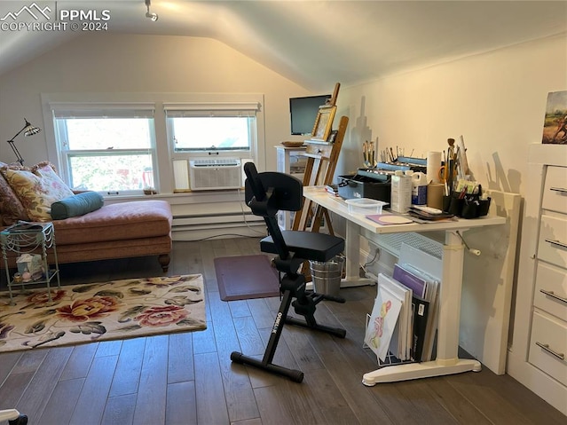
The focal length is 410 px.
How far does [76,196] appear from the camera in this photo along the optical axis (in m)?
3.49

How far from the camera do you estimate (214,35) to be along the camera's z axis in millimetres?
4132

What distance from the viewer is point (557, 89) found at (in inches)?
65.4

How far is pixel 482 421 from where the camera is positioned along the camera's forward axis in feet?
5.56

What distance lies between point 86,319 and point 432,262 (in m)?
2.14

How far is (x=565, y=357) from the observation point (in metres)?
1.70

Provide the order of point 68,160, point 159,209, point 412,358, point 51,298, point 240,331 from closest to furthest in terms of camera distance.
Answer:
point 412,358, point 240,331, point 51,298, point 159,209, point 68,160

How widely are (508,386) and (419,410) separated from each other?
19.4 inches

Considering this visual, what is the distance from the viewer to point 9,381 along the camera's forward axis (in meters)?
2.02

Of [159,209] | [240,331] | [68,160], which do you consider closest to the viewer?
[240,331]

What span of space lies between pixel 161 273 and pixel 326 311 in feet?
5.04

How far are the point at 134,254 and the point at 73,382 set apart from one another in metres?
1.51

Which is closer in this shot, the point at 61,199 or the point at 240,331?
the point at 240,331

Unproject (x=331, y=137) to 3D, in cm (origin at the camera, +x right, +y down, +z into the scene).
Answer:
(37, -57, 313)

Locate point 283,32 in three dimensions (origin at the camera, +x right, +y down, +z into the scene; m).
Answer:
(0.00, -1.35, 3.09)

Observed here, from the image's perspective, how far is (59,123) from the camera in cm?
422

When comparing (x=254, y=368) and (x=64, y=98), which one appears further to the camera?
(x=64, y=98)

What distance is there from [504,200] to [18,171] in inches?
132

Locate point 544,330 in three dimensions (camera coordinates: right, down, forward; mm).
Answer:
(1142, 516, 1799)

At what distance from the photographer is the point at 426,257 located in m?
2.19

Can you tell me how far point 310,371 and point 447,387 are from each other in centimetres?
65

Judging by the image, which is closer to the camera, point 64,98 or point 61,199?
point 61,199

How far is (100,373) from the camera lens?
6.81 feet
